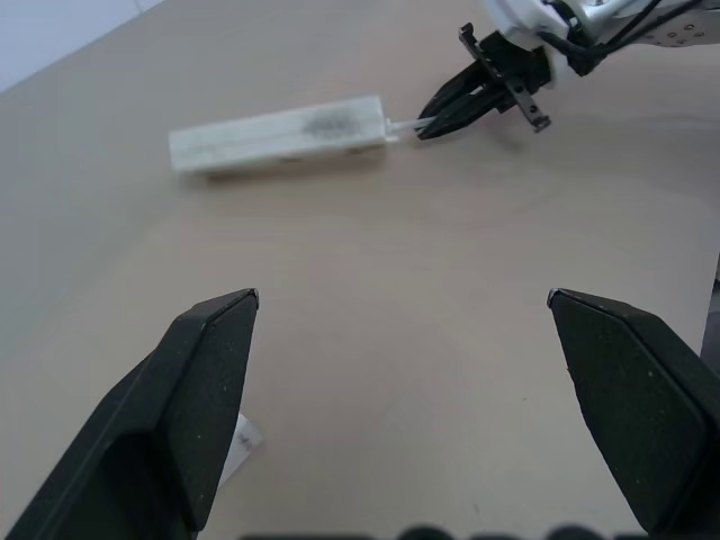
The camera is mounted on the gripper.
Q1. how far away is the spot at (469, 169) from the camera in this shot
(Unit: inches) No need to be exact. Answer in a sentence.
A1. From the lens, the spot at (469, 169) is about 14in away.

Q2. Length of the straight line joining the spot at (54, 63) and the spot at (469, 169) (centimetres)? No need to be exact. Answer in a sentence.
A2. Between the spot at (54, 63) and the spot at (469, 169), the distance is 57cm.

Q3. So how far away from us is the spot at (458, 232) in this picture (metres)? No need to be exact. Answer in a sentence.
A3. The distance from the camera to the spot at (458, 232) is 0.32m.

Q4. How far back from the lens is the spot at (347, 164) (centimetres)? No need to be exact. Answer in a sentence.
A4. The spot at (347, 164) lies at roughly 37cm from the camera.

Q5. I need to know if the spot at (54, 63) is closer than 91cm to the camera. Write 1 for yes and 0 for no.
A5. 1

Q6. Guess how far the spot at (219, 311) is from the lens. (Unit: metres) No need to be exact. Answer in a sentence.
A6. In camera coordinates, the spot at (219, 311) has a depth of 0.08m.

